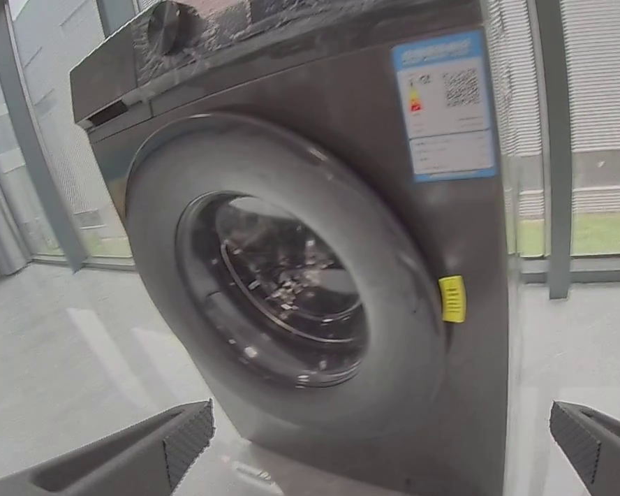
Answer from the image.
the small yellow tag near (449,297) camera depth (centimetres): 32.6
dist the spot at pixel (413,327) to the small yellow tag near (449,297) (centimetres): 6.3
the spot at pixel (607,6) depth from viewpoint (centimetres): 56.6
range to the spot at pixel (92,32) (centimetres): 141.9
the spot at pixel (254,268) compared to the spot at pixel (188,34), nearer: spot at pixel (188,34)
